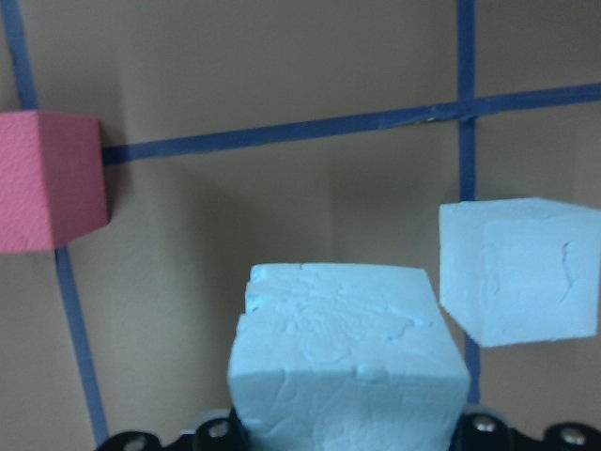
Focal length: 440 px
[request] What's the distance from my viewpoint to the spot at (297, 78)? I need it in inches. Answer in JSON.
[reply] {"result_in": 9.6}
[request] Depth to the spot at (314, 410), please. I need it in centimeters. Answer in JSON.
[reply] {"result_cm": 11.0}
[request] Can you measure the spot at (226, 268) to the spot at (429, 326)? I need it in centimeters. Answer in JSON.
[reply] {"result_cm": 16.0}
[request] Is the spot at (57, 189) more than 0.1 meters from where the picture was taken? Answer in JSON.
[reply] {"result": true}
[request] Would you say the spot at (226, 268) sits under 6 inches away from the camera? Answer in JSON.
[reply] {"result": false}
